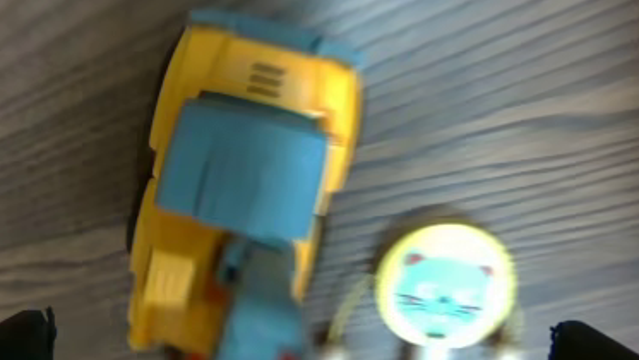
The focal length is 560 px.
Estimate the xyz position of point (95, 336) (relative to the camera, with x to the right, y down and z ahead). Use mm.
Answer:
(-89, 62, 222)

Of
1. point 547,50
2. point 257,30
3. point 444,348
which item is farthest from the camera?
point 444,348

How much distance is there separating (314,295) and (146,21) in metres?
0.120

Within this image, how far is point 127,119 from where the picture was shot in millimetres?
195

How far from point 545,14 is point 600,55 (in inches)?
1.01

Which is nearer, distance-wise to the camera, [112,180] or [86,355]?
[112,180]

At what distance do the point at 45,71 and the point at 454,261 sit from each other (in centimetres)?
16.2

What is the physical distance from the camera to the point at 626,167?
211mm

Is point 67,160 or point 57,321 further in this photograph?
point 57,321

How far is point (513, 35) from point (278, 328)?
0.130 metres

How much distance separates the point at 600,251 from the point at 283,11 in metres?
0.153

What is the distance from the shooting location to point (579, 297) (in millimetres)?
228

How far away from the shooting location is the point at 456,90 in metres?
0.198

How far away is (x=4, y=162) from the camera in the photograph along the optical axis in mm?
198

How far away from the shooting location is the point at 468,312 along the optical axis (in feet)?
0.704

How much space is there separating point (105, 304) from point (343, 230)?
0.097 metres

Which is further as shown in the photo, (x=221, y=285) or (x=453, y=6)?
(x=453, y=6)

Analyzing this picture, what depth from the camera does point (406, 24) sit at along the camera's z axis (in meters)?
0.190

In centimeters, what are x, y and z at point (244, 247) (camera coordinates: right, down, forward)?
(-2.0, 1.7, 14.5)

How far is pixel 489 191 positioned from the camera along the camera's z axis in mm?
211

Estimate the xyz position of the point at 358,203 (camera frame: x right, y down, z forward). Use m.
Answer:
(0.015, 0.008, 0.210)

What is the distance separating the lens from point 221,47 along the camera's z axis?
0.150 m

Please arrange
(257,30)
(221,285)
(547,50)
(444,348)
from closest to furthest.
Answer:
(221,285), (257,30), (547,50), (444,348)
